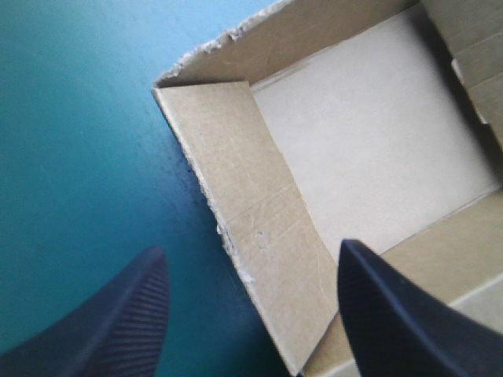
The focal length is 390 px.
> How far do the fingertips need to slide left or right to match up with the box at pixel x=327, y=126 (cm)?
6.7 cm right
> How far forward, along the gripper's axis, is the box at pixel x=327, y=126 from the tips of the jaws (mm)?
220 mm
